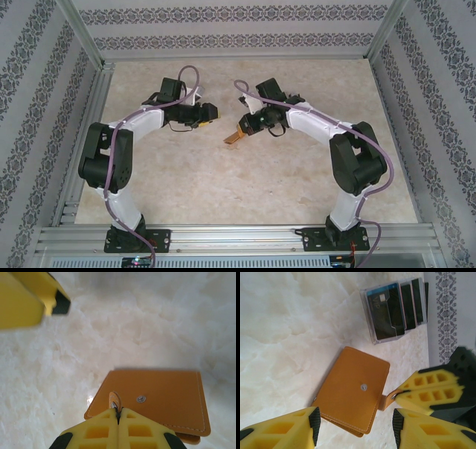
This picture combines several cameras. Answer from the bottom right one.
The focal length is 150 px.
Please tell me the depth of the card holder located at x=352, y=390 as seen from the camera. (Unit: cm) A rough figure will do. 19 cm.
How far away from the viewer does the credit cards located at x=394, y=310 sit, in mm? 264 mm.
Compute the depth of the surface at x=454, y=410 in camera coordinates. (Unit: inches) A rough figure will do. 5 in.
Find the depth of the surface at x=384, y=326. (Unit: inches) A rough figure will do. 11 in.
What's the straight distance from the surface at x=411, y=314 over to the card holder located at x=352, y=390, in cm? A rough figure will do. 20 cm.
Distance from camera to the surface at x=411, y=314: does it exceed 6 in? Yes.
